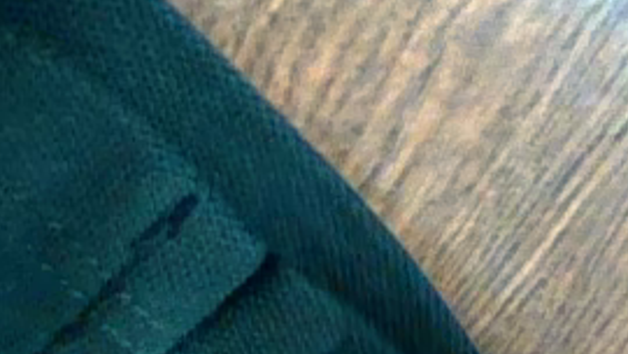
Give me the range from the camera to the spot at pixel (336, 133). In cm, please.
Somewhere near 7.5 centimeters.

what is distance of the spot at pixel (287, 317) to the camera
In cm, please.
It's 7.9 centimeters away.

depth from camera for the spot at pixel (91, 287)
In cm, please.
Roughly 7.6 centimeters from the viewpoint.

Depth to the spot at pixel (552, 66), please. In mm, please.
The camera is 73 millimeters from the spot at pixel (552, 66).

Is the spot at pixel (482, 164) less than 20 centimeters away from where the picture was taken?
yes

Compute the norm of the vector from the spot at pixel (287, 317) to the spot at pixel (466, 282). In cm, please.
Roughly 2.1 centimeters in a straight line.

